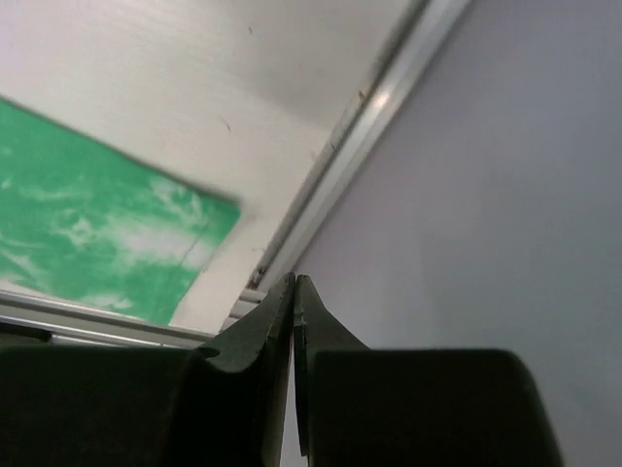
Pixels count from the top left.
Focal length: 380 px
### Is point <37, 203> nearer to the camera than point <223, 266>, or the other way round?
point <37, 203>

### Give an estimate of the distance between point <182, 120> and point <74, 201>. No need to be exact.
0.09 m

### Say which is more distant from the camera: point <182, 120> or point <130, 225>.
point <130, 225>

